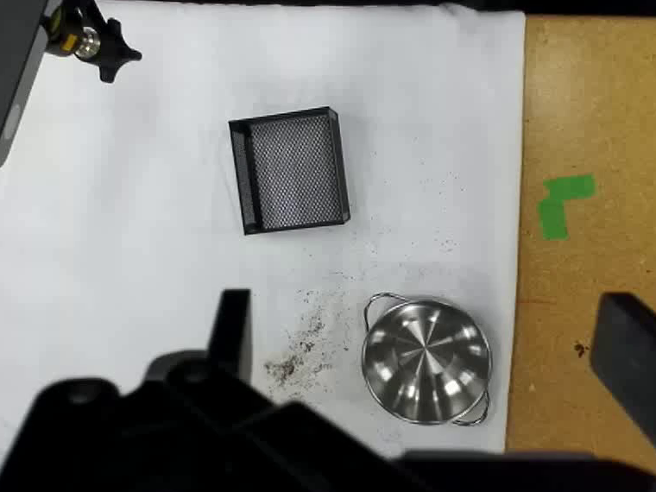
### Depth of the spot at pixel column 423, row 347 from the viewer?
about 63.0 cm

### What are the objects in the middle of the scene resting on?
They are resting on a white covering that looks like a cloth or sheet.

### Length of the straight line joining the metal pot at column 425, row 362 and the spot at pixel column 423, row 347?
about 1.6 cm

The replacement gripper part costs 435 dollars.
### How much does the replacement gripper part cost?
The replacement gripper part costs 435 dollars.

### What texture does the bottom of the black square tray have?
It has a fine mesh texture.

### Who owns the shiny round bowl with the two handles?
I can't tell who owns it from the photo.

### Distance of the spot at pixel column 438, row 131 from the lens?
about 62.8 cm

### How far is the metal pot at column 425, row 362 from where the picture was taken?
about 63.0 cm

